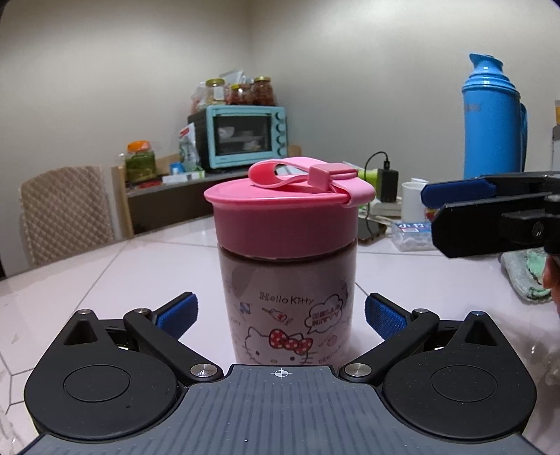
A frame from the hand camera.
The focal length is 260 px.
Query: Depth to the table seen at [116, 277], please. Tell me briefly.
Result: 0.342 metres from the camera.
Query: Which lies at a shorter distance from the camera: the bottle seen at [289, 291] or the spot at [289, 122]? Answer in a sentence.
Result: The bottle seen at [289, 291] is closest.
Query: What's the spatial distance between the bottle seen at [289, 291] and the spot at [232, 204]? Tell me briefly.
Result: About 0.050 metres apart.
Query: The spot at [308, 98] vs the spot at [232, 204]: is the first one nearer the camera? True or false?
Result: false
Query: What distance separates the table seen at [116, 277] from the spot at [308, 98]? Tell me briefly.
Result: Somewhere around 1.163 metres.
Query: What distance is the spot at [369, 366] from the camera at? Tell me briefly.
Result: Around 0.063 metres.
